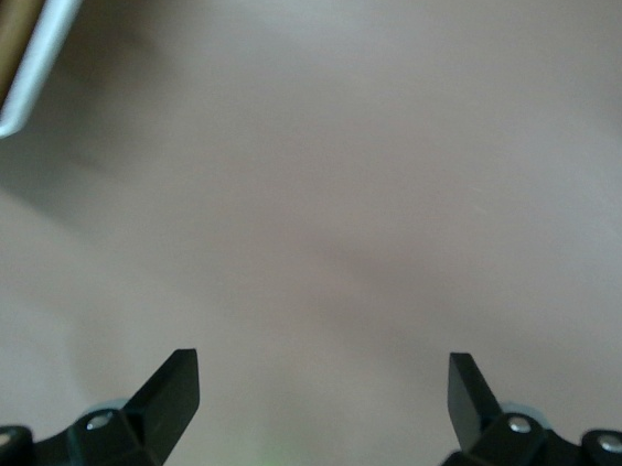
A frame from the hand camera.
Prompt: By how much should the gripper move forward to bring its tips level with the point at pixel [44, 41]? (in inches)
Response: The point at pixel [44, 41]: 9.3 inches.

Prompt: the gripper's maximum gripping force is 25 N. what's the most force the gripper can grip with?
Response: 25 N at most

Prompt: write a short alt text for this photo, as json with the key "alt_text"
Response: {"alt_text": "black robot gripper fingers open above a mostly bare pale surface"}

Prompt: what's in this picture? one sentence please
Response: two black gripper fingers with silver screws poke in at the bottom over a plain, pale greyish surface, with part of a brown and whitish object in the top left corner.

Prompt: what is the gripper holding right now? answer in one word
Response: nothing

